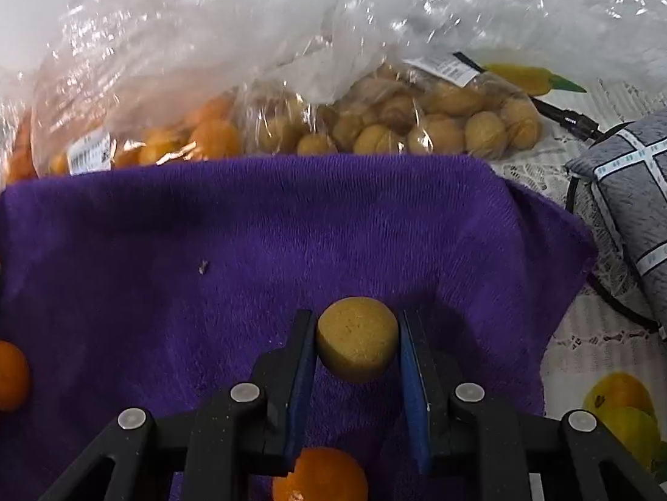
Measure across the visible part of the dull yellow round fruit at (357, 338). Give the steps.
True size ≈ 2.6 cm
Edge pixels: (357, 297), (357, 383)
Size in the image = 383 - 297 = 86 px
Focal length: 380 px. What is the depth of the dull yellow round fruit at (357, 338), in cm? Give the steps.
Distance = focal length * true size / size in the image = 380 * 2.6 / 86 = 11.5 cm
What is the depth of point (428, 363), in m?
0.088
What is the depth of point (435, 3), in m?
0.111
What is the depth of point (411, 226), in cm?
14.8
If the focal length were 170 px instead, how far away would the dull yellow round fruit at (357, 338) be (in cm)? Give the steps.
Distance = focal length * true size / size in the image = 170 * 2.6 / 86 = 5.1 cm
